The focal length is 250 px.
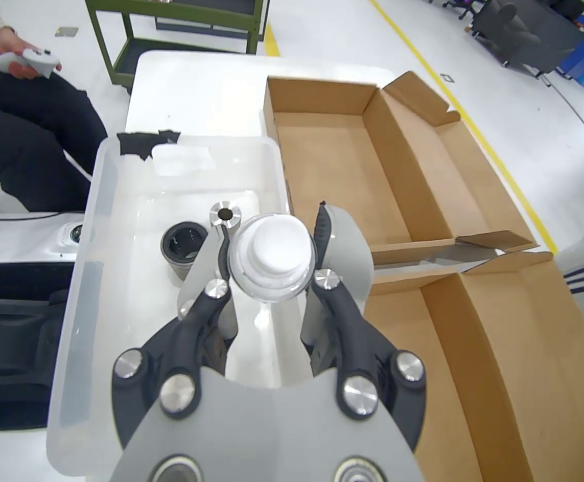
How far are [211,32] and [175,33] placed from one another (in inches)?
9.47

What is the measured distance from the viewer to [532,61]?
2.335 m

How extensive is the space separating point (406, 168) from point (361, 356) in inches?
15.25

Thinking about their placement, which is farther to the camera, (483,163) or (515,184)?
(515,184)

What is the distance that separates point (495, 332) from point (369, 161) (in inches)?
12.19

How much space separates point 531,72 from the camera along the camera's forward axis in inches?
102.23

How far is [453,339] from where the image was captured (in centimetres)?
31.2

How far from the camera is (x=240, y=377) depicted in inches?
10.80

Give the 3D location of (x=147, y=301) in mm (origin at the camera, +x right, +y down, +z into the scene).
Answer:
(-172, 72, 283)

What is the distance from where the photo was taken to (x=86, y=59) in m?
1.187

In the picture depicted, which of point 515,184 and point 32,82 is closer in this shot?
point 32,82

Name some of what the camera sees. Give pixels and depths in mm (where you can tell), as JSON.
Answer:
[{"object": "black bushing", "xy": [183, 243], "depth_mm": 278}, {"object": "clear shell", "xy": [273, 265]}, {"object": "clear plastic bin", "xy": [108, 206]}, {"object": "silver slotted collet", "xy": [224, 215], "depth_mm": 290}]

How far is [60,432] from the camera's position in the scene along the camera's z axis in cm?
15.3

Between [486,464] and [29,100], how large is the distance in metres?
1.007

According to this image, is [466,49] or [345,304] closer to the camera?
[345,304]

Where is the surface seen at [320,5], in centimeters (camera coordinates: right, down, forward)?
(26.1, -215.6, 203.3)

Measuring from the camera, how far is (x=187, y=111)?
410mm

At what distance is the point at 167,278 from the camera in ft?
0.975
